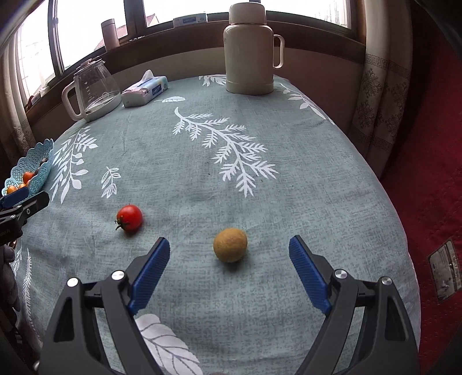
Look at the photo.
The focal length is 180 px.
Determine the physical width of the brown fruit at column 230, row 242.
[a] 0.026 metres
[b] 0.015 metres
[a] 0.026 metres

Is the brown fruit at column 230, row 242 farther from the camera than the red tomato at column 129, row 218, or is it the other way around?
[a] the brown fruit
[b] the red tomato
[b] the red tomato

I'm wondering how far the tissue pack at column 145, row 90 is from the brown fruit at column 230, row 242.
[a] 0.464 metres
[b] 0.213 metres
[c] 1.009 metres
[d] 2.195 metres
[a] 0.464 metres

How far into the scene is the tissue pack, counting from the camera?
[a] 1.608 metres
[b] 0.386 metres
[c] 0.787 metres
[b] 0.386 metres

